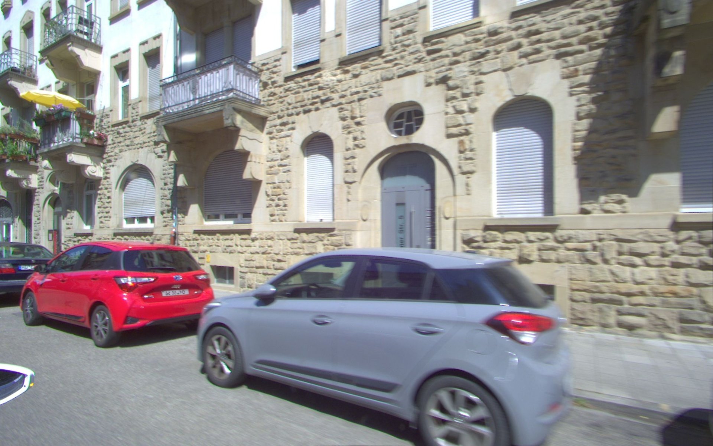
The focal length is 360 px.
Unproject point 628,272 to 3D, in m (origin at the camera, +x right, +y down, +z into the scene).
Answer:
(4.09, 0.61, 5.49)

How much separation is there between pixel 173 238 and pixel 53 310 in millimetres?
5204

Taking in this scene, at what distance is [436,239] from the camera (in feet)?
24.1

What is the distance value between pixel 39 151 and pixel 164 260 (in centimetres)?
1456

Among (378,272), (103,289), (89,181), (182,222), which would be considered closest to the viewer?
(378,272)

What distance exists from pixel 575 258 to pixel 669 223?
1.28 metres

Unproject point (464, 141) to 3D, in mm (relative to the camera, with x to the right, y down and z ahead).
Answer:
(2001, -1590, 6802)

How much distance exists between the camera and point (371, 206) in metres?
7.82

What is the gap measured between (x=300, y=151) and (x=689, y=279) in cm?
751

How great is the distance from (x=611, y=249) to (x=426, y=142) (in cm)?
357

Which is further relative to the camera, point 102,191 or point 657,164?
point 102,191

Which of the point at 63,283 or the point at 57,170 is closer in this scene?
the point at 63,283

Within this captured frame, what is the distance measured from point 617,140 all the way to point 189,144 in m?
10.2

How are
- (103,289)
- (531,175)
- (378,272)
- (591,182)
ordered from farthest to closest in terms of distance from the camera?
(531,175), (591,182), (103,289), (378,272)

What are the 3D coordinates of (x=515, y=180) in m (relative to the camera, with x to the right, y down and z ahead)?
(2.85, -0.85, 6.55)

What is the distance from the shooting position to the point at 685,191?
212 inches

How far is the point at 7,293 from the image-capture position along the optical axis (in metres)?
9.95

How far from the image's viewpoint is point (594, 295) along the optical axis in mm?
5736

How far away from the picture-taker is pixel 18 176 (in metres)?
15.8

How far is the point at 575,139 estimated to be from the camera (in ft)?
19.4

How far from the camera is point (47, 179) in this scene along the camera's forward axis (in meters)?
15.9

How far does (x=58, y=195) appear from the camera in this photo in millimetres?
15730

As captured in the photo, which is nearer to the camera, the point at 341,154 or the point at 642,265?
the point at 642,265
